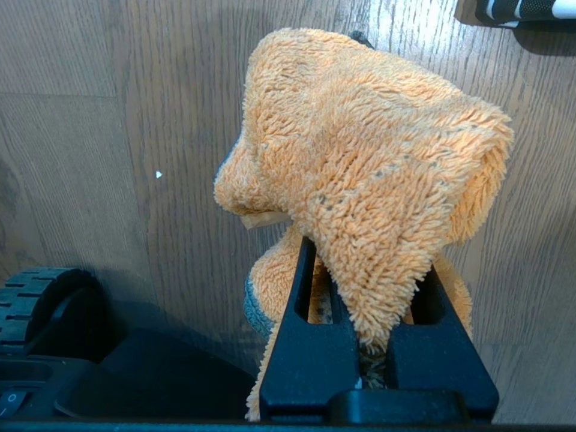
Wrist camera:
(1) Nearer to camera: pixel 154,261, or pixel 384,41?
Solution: Between pixel 154,261 and pixel 384,41, the one that comes first in depth is pixel 384,41.
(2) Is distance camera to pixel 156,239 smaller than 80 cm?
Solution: yes
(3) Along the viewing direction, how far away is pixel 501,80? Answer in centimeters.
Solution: The camera depth at pixel 501,80 is 35.8 cm.
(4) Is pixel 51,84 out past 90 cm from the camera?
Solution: no
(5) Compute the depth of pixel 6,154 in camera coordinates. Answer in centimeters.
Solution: The depth of pixel 6,154 is 45.7 cm.
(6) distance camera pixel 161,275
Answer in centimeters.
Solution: Pixel 161,275 lies at roughly 49.7 cm from the camera.
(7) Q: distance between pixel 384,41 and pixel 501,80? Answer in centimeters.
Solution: distance from pixel 384,41 to pixel 501,80 is roughly 11.9 cm
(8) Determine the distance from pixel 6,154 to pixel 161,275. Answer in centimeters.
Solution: Going straight from pixel 6,154 to pixel 161,275 covers 21.1 cm.
